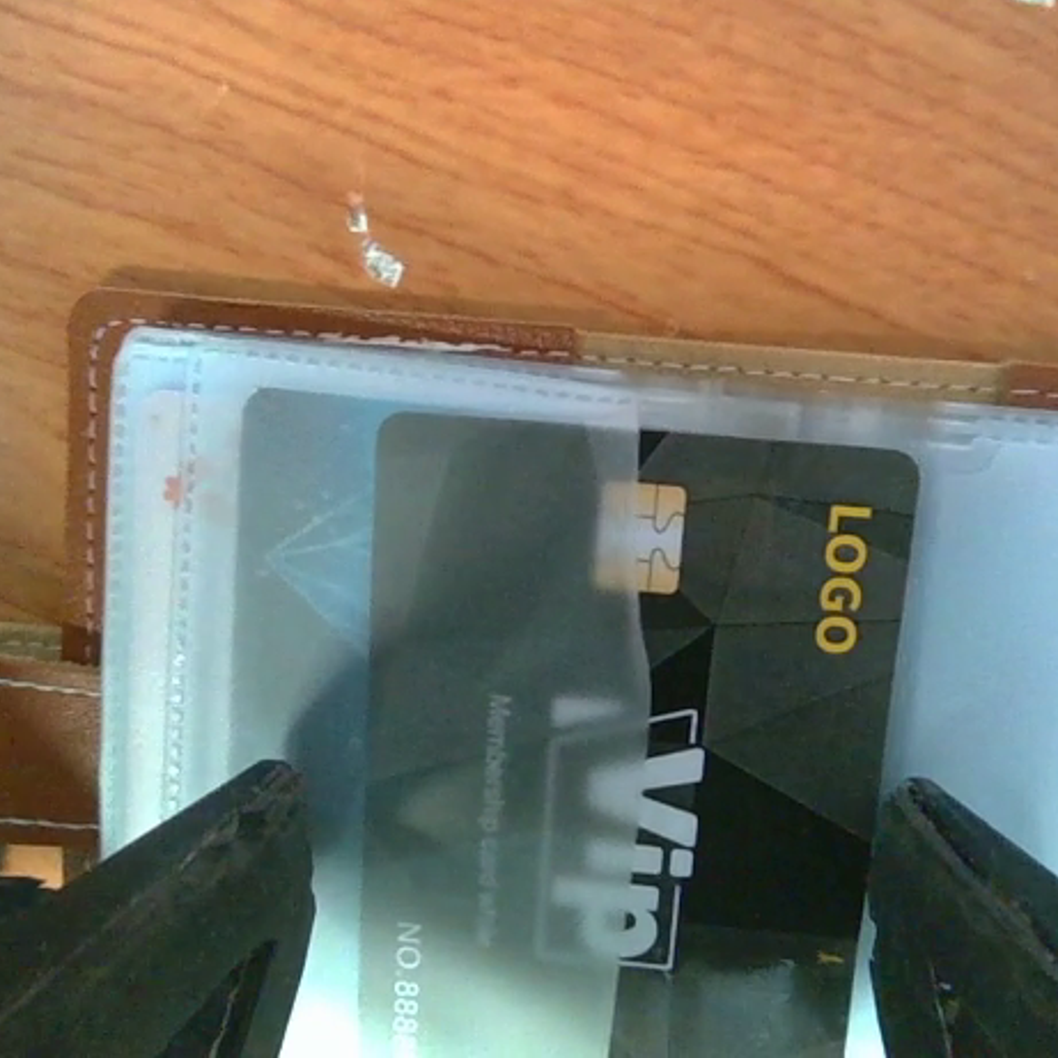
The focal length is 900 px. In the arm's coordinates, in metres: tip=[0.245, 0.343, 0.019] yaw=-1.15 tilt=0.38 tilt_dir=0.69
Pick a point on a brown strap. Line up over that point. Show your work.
Brown strap: at (8, 758)
Going straight down, the gripper lands at: (600, 808)
Gap right in the image ≈ -0.067 m
Gap up in the image ≈ 0.005 m
Image right, in the arm's axes = (cos(yaw), sin(yaw)) = (cos(-1.15), sin(-1.15)) = (0.408, -0.913)
Image up, in the arm's axes = (-sin(yaw), cos(yaw)) = (0.913, 0.408)
Move = gap right × image right + gap up × image up = -0.067 × (0.408, -0.913) + 0.005 × (0.913, 0.408) = (-0.023, 0.063) m
New position = tip + move = (0.245, 0.343) + (-0.023, 0.063) = (0.222, 0.406) m
Distance to move = √((-0.023)² + 0.063²) = 0.067 m
Lined up to begin with (within 0.02 m)? 0.067 ≥ 0.02, so no
